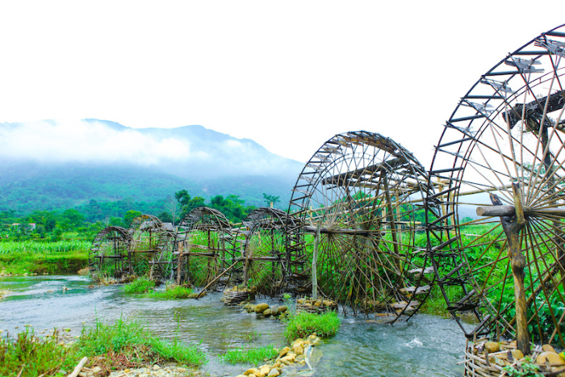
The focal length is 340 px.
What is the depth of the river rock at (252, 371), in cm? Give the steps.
Edge pixels: (243, 373), (261, 375)
Actual span ≈ 35.2 cm
Span in the image = √((261 − 243)² + (375 − 373)²) = 18 px
Depth = focal length × actual span / span in the image = 340 × 35.2 / 18 = 664.9 cm
